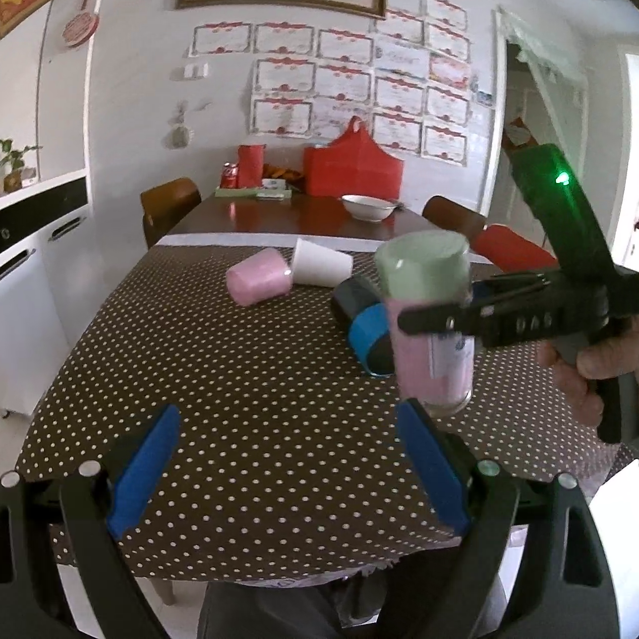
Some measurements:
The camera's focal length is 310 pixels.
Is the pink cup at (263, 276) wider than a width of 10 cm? No
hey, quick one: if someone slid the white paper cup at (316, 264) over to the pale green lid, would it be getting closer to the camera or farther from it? Closer
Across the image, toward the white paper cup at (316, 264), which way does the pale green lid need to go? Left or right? Left
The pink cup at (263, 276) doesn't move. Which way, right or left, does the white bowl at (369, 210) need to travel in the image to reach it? Left
